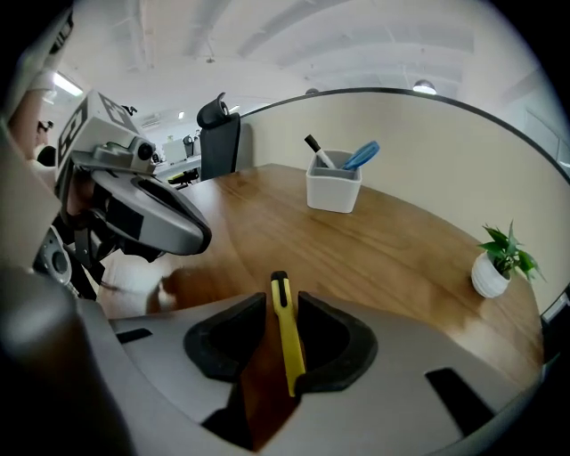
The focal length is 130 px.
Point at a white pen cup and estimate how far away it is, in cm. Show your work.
Location: (333, 191)
Endpoints: (306, 181), (361, 181)
Apparent span = 361 - 306 = 55 px
True span ≈ 8.7 cm
Depth = focal length * true span / apparent span = 130 * 8.7 / 55 = 20.6 cm
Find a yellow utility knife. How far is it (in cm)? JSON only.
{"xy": [283, 309], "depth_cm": 11.1}
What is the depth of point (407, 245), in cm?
15.3
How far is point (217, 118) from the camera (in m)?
0.606
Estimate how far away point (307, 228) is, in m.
0.198
